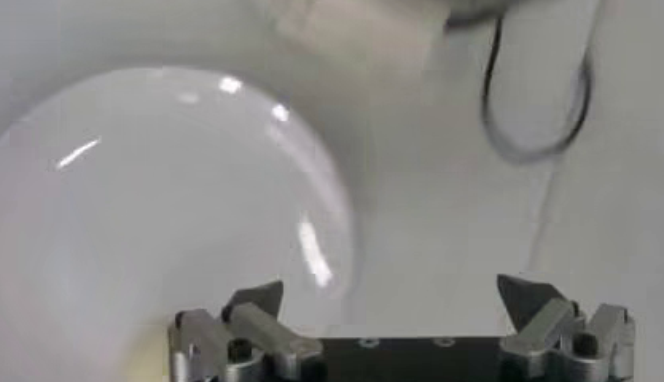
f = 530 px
distance from camera to the plate at pixel x=97, y=266? [centimetres]
Write 'unknown' for anything that's not in the picture.
=> It's about 44.6 cm away.
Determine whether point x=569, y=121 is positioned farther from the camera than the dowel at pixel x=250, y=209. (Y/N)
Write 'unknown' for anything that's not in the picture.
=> unknown
Range to point x=617, y=69? [centimetres]
=> Somewhere near 58.2 cm.
